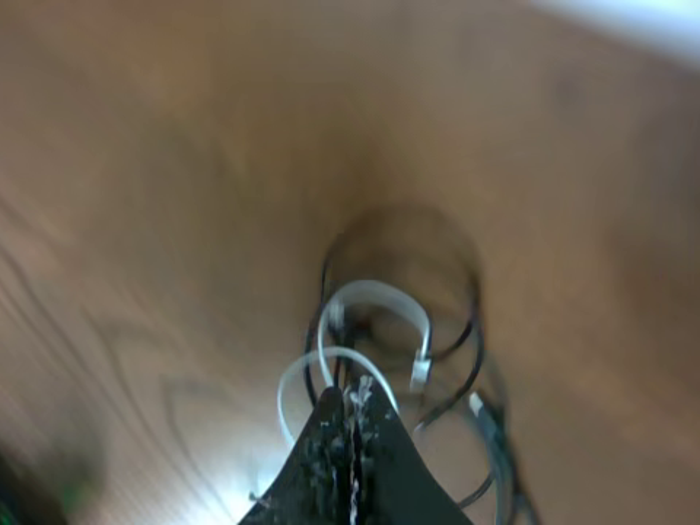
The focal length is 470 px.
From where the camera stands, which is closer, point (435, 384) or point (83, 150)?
point (435, 384)

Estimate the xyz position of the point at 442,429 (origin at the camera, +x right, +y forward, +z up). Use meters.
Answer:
(0.078, 0.404, -0.142)

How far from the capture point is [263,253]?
1.554ft

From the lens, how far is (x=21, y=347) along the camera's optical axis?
486mm

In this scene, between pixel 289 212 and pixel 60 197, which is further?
pixel 60 197

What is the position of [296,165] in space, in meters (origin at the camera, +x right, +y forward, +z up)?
(-0.056, 0.496, 0.102)

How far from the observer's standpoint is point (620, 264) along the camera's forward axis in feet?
1.38

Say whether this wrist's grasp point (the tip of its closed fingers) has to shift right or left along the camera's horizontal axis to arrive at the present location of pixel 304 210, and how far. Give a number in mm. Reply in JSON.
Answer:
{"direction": "left", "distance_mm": 45}

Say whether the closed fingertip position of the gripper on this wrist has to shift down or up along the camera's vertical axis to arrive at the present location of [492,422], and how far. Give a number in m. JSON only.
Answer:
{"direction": "down", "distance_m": 0.100}

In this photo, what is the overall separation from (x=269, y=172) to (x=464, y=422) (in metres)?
0.31

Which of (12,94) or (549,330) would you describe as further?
(12,94)

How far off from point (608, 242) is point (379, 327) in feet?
0.72

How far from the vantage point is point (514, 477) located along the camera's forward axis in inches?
15.17

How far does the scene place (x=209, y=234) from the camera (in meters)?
0.49

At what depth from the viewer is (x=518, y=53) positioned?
19.39 inches

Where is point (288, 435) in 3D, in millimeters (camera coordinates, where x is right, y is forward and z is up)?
(-55, 421, -154)

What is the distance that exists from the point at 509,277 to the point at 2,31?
0.72 meters

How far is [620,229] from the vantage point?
42.8 cm

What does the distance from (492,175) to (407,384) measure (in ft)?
0.70

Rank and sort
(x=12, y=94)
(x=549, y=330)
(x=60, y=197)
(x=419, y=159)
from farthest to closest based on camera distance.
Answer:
(x=12, y=94)
(x=60, y=197)
(x=419, y=159)
(x=549, y=330)

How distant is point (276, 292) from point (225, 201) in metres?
0.12

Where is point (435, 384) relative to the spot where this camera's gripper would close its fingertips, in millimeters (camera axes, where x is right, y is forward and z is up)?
(76, 320, -72)

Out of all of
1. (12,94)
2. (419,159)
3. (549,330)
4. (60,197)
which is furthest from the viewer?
(12,94)

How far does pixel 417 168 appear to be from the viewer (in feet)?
1.55

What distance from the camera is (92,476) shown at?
438 mm

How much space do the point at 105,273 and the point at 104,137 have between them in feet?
0.55

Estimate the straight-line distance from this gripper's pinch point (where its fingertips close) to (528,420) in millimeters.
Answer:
350
